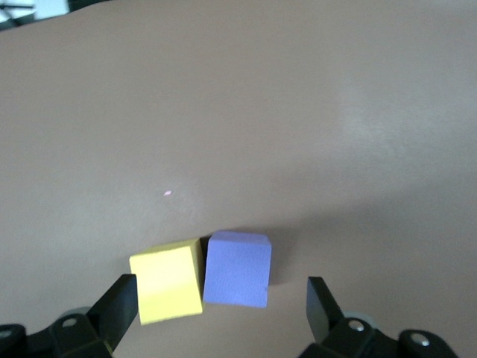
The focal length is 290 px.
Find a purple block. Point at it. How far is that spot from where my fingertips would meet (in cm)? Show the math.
Where the fingertips would meet: at (222, 291), depth ≈ 16.4 cm
Purple block: at (239, 256), depth ≈ 27.1 cm
Forward = object depth − fingertip depth = 27.1 − 16.4 = 10.7 cm
Right of the fingertips ≈ 0.9 cm
Down from the fingertips ≈ 0.8 cm
Straight-line distance = √(forward² + right² + down²) = √(10.7² + 0.9² + 0.8²) = 10.8 cm
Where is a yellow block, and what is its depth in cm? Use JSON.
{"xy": [168, 270], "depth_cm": 27.0}
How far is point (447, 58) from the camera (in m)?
0.340
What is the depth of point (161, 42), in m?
0.341
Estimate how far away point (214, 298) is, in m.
0.269
